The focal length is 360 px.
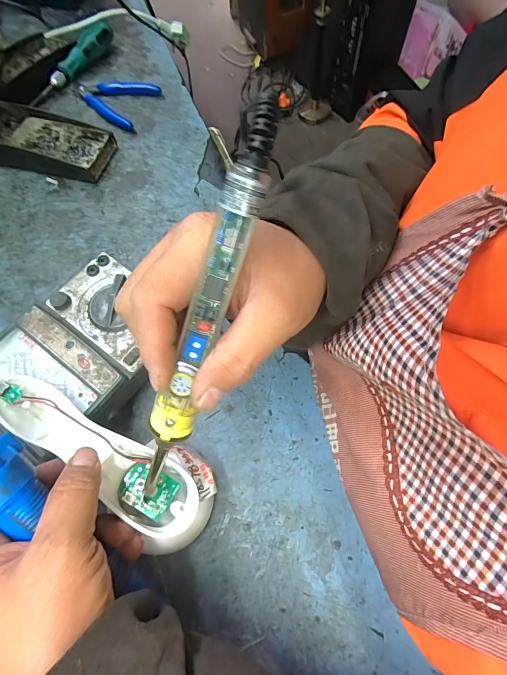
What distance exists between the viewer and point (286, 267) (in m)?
0.191

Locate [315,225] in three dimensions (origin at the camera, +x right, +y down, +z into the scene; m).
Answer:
(0.036, -0.065, 0.208)

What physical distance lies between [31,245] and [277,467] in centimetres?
35.5

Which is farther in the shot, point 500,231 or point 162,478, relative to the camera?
point 162,478

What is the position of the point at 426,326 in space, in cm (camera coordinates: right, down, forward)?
(7.6, -0.5, 15.7)

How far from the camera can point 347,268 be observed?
0.206m

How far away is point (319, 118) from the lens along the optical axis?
1650 mm

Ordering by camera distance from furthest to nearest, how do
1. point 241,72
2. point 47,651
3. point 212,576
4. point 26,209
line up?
point 241,72, point 26,209, point 212,576, point 47,651

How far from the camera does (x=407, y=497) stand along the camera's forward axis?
20.2 centimetres

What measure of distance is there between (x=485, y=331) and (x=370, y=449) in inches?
3.91

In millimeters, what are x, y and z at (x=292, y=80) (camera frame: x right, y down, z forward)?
(194, -1272, 1778)

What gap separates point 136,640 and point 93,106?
57.6 centimetres

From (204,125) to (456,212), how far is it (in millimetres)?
378

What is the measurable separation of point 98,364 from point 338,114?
1.819 metres

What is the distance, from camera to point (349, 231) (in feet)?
0.695

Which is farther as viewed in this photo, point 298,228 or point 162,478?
point 162,478

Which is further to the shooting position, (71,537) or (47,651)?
(71,537)

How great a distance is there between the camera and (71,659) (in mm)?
142

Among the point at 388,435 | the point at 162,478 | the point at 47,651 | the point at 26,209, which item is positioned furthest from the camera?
the point at 26,209

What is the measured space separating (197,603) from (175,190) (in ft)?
1.348

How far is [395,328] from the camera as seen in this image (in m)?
0.175

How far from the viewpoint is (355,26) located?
1.378m

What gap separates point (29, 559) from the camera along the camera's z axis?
6.64 inches
